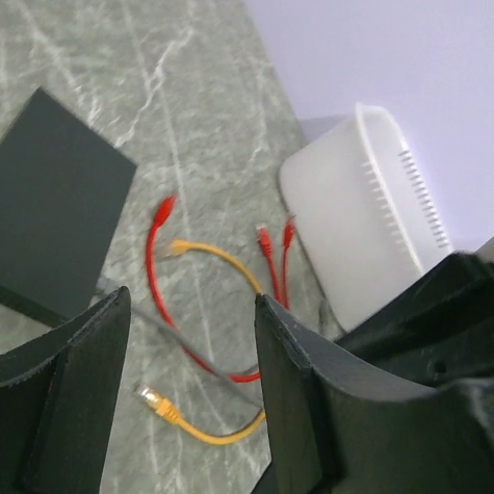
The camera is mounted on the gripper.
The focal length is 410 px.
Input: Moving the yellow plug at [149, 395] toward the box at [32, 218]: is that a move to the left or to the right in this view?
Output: Left
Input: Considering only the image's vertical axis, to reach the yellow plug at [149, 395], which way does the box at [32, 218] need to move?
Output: Down
